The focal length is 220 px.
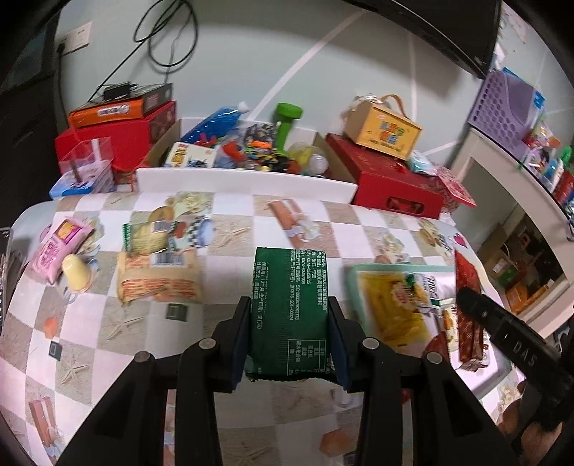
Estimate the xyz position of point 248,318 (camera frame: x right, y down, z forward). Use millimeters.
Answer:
(-18, 34, 101)

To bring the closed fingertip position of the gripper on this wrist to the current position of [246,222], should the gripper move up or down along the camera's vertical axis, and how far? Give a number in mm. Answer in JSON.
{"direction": "up", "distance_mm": 69}

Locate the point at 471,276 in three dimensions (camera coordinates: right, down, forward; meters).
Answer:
(0.169, 0.027, 0.146)

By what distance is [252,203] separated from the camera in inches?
12.89

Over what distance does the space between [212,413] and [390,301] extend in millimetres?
225

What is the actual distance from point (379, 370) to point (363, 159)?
539 millimetres

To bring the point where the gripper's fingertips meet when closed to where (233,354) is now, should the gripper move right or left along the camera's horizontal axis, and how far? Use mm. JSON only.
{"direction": "left", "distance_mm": 19}

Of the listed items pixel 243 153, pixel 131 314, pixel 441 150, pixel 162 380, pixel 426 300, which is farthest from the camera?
pixel 441 150

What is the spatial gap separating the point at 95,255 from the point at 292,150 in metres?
0.546

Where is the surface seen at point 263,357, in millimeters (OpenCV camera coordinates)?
(-10, 53, 95)

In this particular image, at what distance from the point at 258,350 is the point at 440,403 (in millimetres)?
82

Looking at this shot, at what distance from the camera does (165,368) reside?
0.065m

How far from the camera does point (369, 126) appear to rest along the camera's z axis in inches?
19.78

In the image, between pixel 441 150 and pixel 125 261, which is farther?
pixel 441 150

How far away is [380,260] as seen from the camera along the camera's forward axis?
1.070 ft

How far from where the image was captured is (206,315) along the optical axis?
0.213 metres

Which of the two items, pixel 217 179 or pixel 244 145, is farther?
pixel 244 145

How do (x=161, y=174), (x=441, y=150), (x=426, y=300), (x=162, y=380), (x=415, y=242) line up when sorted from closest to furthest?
1. (x=162, y=380)
2. (x=426, y=300)
3. (x=161, y=174)
4. (x=415, y=242)
5. (x=441, y=150)

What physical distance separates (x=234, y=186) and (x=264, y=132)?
25.4cm

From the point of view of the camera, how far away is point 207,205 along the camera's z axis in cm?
30.1

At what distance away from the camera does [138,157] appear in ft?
1.212

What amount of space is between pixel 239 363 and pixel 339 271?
0.236m

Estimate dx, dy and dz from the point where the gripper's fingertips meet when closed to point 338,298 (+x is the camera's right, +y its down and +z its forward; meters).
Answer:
(0.067, 0.030, 0.134)

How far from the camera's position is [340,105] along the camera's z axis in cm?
53.7

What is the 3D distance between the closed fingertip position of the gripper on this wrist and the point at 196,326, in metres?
0.124

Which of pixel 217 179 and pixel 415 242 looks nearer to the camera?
pixel 217 179

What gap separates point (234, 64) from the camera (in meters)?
0.415
